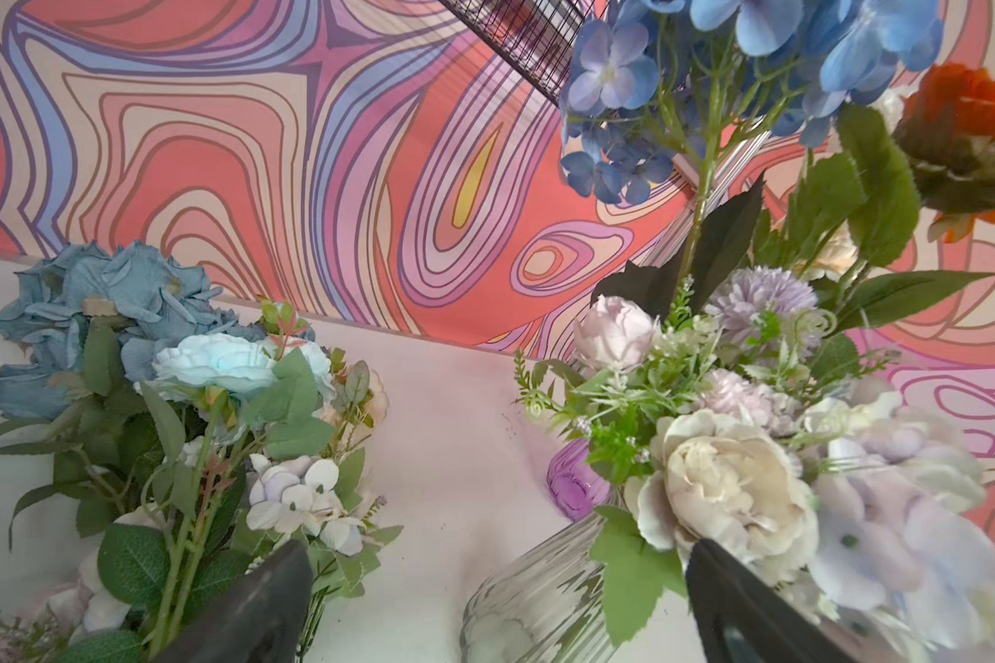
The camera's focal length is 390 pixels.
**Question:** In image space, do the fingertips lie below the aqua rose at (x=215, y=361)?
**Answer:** yes

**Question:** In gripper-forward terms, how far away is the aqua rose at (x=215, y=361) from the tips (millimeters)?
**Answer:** about 152 mm

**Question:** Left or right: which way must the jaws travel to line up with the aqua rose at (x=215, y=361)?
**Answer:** left

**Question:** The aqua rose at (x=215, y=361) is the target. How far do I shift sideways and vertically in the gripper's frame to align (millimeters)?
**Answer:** left by 173 mm / down by 31 mm

